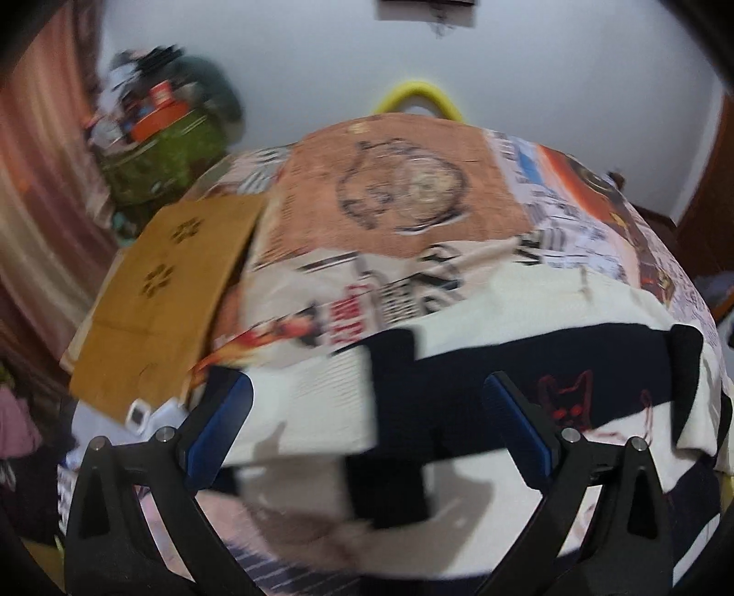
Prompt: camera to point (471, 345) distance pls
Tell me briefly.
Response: About 9.4 inches from the camera.

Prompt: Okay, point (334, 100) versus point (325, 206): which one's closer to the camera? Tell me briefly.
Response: point (325, 206)

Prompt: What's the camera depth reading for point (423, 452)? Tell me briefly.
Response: Close to 6.9 inches.

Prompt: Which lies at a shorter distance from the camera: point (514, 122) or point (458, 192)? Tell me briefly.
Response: Going with point (458, 192).

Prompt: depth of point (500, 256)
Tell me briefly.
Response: Roughly 12.1 inches.

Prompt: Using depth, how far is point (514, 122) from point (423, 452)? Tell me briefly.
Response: approx 58.1 inches

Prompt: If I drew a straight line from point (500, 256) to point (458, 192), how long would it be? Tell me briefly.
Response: Approximately 6.4 inches.

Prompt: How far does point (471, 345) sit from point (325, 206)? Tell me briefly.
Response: Roughly 12.1 inches.

